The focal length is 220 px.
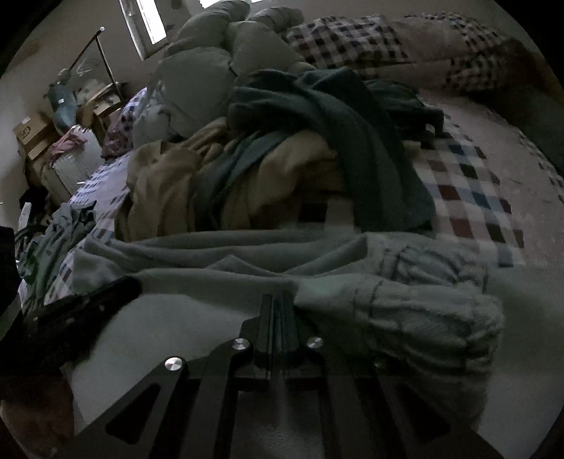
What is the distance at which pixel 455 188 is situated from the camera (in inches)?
7.01

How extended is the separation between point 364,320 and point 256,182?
0.415 feet

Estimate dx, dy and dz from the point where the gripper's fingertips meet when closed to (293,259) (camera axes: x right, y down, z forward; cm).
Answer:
(0.9, -2.7, 1.1)

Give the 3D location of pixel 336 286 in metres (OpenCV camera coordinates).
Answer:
(0.028, 0.020, 0.099)

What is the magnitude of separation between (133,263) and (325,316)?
162 mm

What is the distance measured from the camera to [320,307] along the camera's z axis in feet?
0.321

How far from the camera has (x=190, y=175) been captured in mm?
165

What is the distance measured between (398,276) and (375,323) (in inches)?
1.21

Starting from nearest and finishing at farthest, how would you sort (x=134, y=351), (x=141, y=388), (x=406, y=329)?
(x=141, y=388) → (x=406, y=329) → (x=134, y=351)

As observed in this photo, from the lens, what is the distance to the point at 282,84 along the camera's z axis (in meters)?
0.186

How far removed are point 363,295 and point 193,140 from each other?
8.81 inches

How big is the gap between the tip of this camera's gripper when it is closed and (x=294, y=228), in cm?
8.0

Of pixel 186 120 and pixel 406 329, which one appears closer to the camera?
pixel 406 329

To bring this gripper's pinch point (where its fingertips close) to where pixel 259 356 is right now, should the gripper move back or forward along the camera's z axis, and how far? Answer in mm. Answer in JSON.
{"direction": "back", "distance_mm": 54}

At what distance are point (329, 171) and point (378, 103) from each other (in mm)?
110

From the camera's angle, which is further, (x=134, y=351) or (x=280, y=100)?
(x=280, y=100)

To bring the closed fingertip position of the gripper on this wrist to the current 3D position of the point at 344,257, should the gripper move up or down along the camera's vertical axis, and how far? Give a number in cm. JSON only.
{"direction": "up", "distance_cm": 2.9}

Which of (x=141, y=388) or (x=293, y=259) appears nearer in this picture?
(x=141, y=388)

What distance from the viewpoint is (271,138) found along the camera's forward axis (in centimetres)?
18.1

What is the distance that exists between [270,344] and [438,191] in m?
0.223

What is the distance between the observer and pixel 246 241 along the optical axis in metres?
0.154

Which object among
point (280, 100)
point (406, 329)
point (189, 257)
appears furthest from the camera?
point (280, 100)

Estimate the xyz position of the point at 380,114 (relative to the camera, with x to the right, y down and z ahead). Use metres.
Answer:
(0.108, -0.137, 0.180)

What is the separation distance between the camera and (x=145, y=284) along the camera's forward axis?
146 mm

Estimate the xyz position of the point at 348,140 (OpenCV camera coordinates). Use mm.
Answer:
(61, -90, 165)

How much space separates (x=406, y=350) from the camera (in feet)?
0.240

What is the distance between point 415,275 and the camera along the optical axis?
92 millimetres
